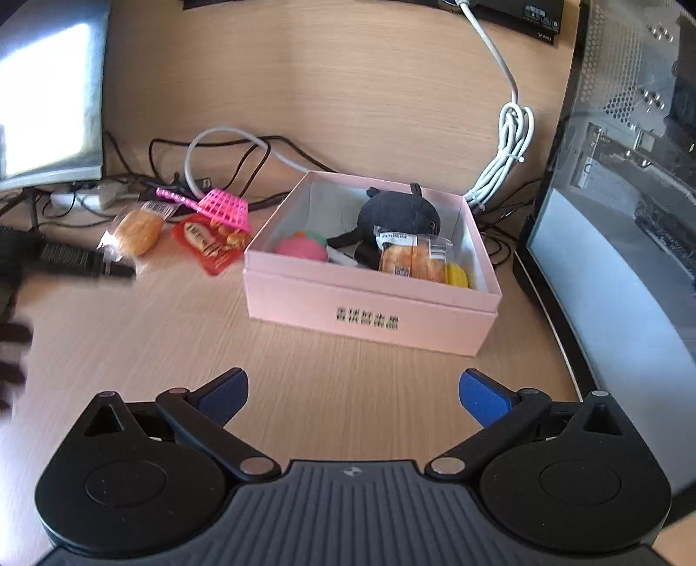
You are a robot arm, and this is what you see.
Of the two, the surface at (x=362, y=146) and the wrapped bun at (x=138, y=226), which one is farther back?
The surface at (x=362, y=146)
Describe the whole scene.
A black gripper faces a light wooden desk where an open pink box holds a black plush toy, packaged bread and a few colourful items. To the left of the box are a pink toy basket, a red packet and a wrapped bun, with a monitor behind them. Cables run along the back of the desk, and a computer case with a clear side stands on the right.
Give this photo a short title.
Cluttered desk seen from a gripper
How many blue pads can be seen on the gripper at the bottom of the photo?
There are two blue pads, one on each side.
